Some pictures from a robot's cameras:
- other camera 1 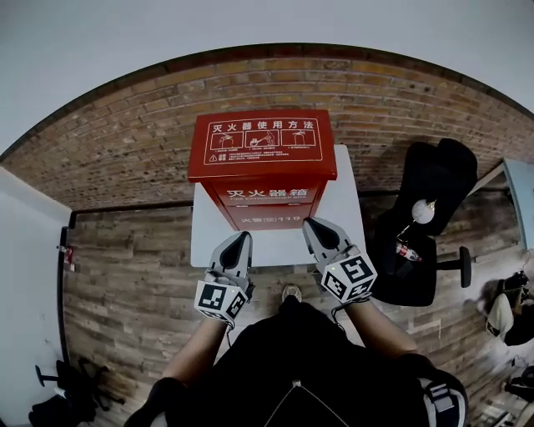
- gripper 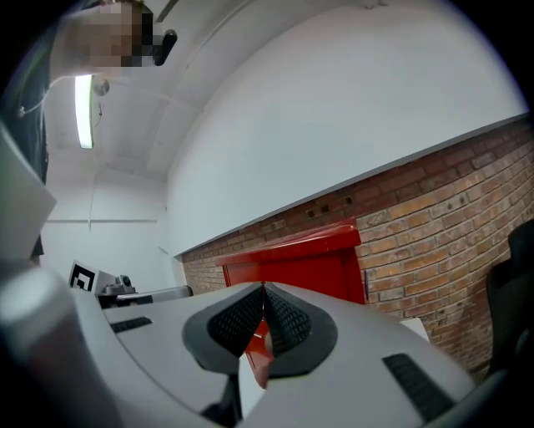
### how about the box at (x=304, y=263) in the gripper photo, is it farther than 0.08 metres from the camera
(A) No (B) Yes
(B)

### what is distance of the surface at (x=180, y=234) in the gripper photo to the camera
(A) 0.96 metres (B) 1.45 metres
(B)

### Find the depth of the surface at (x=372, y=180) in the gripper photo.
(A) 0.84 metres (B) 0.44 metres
(B)

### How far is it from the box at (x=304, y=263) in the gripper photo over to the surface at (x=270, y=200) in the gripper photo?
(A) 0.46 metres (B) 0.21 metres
(A)

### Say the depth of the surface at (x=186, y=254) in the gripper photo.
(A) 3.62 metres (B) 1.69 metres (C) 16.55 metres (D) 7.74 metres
(B)

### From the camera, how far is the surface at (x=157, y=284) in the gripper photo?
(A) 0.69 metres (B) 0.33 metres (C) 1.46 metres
(C)

